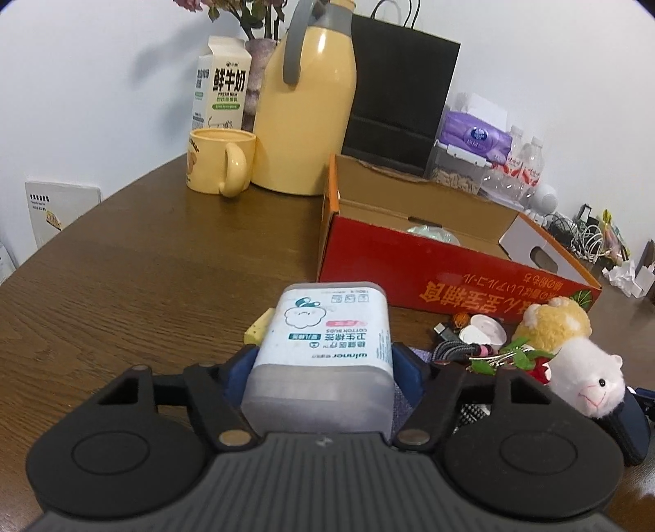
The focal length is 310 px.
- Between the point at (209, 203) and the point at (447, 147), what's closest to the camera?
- The point at (209, 203)
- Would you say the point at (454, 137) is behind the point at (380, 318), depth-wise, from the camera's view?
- Yes
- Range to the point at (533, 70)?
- 18.5 inches
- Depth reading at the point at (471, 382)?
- 3.4 inches
